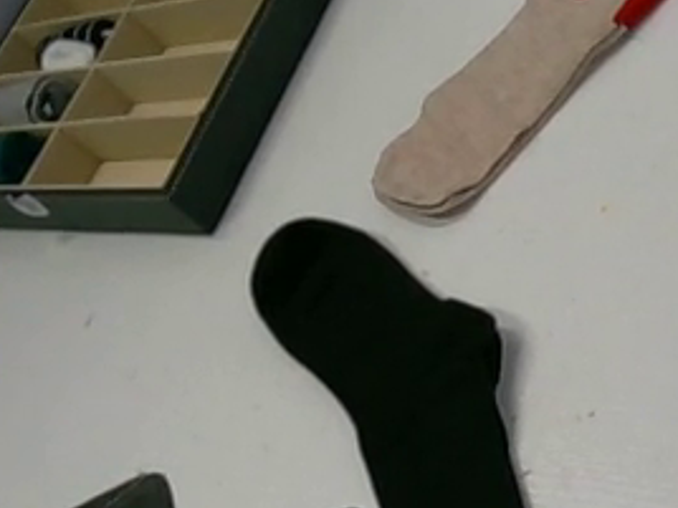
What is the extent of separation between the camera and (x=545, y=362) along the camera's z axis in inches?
18.98

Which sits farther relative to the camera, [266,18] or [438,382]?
[266,18]

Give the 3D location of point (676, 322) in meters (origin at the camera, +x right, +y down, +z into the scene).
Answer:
(0.159, 0.031, 0.452)

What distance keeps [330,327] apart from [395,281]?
4.6 centimetres

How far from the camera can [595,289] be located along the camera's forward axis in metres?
0.490

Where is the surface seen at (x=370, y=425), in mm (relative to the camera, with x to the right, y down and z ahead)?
(17, 90, 514)

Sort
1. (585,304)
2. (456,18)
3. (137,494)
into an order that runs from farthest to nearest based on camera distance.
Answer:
(456,18) → (585,304) → (137,494)

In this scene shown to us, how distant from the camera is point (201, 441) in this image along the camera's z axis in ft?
1.944

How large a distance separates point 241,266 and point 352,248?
0.339ft

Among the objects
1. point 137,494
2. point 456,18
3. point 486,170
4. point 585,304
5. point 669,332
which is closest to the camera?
point 137,494

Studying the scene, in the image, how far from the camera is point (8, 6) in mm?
977

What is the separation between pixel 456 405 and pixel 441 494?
45 mm

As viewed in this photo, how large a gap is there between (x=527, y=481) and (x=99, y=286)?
39.7 cm

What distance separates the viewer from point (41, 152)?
78.9 centimetres

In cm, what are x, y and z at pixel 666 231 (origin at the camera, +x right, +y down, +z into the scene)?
(16.3, -1.2, 48.4)

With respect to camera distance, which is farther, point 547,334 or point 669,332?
point 547,334

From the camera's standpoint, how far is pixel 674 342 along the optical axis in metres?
0.447

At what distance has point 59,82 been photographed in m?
0.842

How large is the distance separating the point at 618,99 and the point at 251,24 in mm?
284

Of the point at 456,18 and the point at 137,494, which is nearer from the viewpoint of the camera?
the point at 137,494

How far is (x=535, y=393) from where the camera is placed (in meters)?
0.475

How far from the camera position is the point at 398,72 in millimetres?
680

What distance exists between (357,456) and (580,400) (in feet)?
0.412
